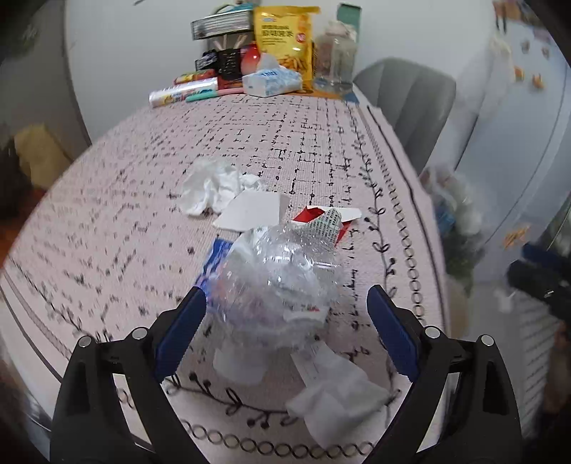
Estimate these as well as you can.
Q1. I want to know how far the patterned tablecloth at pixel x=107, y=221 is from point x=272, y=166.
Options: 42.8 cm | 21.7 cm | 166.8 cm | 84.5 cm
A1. 21.7 cm

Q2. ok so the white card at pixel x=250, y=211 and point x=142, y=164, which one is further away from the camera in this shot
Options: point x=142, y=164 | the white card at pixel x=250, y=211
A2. point x=142, y=164

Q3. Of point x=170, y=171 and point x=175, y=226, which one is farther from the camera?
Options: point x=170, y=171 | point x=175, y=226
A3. point x=170, y=171

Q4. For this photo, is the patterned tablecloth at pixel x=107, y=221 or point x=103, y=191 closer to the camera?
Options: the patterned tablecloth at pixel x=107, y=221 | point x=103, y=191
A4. the patterned tablecloth at pixel x=107, y=221

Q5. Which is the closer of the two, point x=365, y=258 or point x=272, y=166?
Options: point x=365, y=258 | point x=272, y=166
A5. point x=365, y=258

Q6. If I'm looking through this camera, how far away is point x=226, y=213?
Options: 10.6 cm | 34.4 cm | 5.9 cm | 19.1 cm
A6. 19.1 cm

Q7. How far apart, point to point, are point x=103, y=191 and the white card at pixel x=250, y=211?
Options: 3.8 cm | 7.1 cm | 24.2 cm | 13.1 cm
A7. 24.2 cm

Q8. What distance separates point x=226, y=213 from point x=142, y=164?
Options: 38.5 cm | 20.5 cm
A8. 20.5 cm

